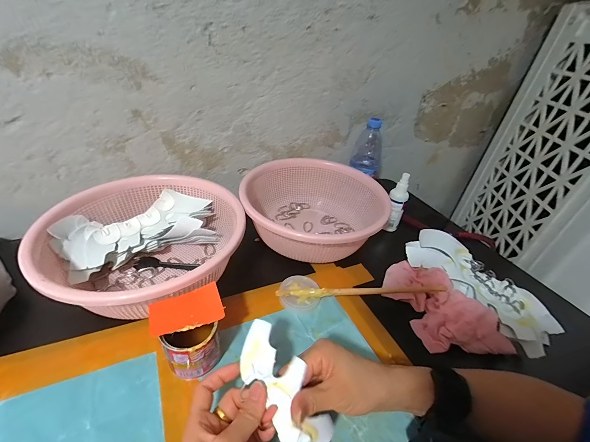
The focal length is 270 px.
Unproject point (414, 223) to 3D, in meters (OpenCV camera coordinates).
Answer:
(0.277, 0.006, 0.628)

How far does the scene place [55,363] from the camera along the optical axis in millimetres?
332

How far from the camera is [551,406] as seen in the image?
0.291m

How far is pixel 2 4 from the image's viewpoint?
338 mm

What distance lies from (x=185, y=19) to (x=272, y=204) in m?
0.355

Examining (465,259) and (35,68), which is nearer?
(35,68)

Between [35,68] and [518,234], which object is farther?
[518,234]

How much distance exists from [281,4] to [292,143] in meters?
0.252

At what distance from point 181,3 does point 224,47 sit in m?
0.080

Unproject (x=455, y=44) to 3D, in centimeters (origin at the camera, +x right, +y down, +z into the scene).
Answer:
(38.7, -42.7, 65.7)

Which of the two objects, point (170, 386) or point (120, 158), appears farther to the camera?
point (120, 158)

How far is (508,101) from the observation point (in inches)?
32.54

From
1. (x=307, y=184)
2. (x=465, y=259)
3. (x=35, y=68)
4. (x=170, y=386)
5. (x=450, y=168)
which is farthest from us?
(x=450, y=168)

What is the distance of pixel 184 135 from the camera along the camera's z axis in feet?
1.696

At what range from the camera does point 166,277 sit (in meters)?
0.442

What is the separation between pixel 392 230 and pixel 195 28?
52.7cm

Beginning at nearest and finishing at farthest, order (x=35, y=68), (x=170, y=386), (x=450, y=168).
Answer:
(x=170, y=386)
(x=35, y=68)
(x=450, y=168)

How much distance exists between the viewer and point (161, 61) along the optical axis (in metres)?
0.437

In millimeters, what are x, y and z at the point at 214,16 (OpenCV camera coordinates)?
(-129, -329, 436)

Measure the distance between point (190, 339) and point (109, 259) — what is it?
0.241m

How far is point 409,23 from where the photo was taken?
56.5 centimetres

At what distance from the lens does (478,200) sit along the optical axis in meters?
0.845

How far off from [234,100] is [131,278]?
0.365 metres
